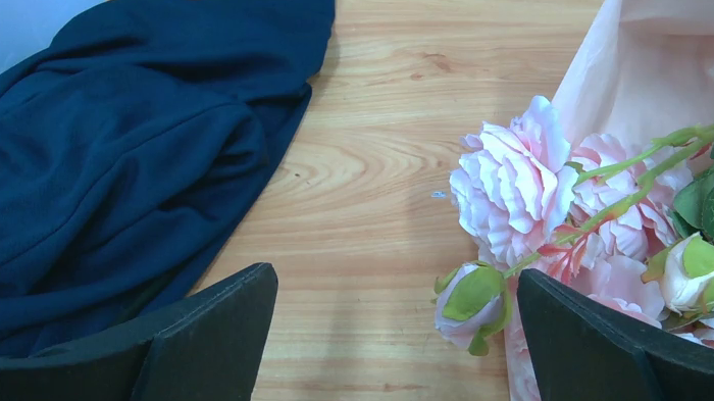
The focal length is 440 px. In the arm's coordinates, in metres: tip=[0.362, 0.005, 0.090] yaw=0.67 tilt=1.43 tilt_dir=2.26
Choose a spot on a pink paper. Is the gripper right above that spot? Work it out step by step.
Pink paper: at (695, 31)
Going straight down, the gripper lands at: (409, 339)
Error right in the image ≈ 0.157 m
Error up in the image ≈ 0.148 m
Image right, in the arm's axes = (cos(yaw), sin(yaw)) = (cos(0.67), sin(0.67)) = (0.784, 0.621)
Image up, in the arm's axes = (-sin(yaw), cos(yaw)) = (-0.621, 0.784)
Move = error right · image right + error up · image up = 0.157 · (0.784, 0.621) + 0.148 · (-0.621, 0.784) = (0.031, 0.214) m
Target = tip + move = (0.362, 0.005) + (0.031, 0.214) = (0.393, 0.219) m
Distance to move = √(0.031² + 0.214²) = 0.216 m
Lined up (within 0.02 m)? 0.216 ≥ 0.02, so no
